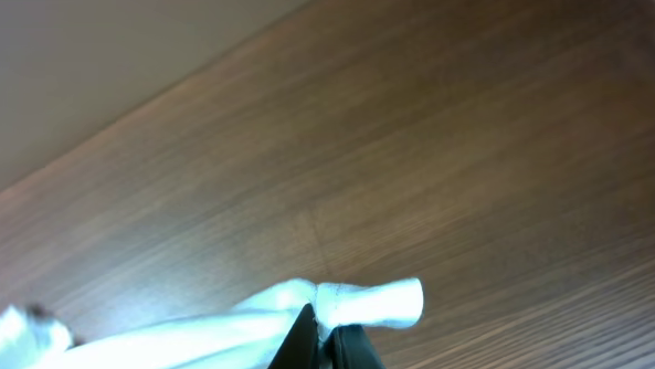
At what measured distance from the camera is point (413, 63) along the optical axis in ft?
1.59

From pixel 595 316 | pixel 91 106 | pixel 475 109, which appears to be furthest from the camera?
pixel 91 106

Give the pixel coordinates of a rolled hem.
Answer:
(360, 304)

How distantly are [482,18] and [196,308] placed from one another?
542 mm

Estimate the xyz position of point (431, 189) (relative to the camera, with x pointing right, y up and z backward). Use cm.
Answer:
(12.6, -0.6, -43.7)

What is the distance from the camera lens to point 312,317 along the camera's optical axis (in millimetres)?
82

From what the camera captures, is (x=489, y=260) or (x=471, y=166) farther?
(x=471, y=166)

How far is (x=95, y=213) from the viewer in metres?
0.55

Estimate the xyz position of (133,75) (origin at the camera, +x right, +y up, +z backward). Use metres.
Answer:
(-0.283, 0.159, -0.519)

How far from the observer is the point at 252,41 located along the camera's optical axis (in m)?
0.56

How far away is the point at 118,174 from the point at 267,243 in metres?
0.28

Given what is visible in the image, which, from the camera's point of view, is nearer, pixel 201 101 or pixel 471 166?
pixel 471 166

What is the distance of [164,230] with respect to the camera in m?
0.51

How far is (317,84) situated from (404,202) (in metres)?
0.21

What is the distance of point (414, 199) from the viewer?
0.44 m

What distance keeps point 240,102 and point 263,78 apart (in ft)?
0.16

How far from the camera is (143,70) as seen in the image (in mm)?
517

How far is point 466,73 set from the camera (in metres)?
0.46
